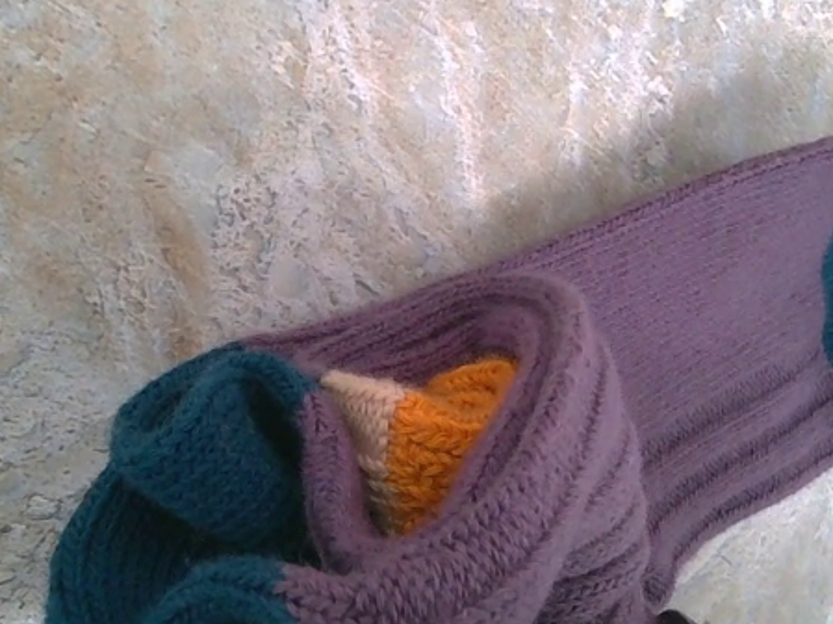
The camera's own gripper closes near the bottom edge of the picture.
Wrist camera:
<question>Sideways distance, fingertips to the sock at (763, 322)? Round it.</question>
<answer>7 centimetres to the right.</answer>
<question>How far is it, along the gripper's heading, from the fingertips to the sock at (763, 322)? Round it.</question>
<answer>Roughly 6 centimetres.</answer>
